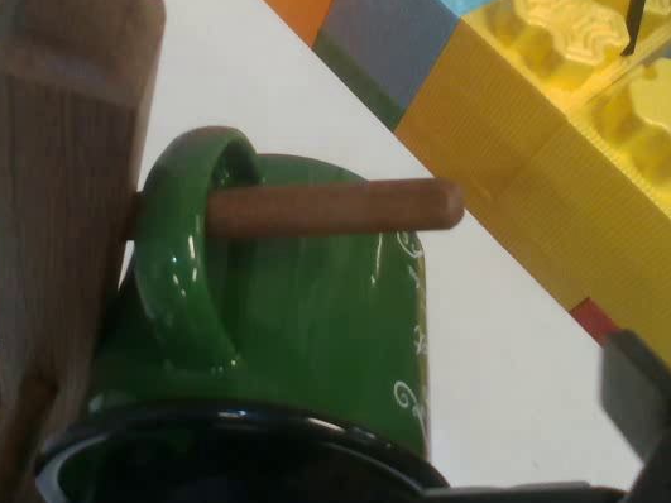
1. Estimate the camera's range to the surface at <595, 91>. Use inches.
33.3 in.
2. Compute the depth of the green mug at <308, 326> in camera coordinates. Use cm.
15.4 cm.
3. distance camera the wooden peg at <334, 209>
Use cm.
13.3 cm.
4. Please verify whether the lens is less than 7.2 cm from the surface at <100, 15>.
No.
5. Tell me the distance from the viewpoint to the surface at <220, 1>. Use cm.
55.6 cm.
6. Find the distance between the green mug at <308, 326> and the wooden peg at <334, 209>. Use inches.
1.2 in.
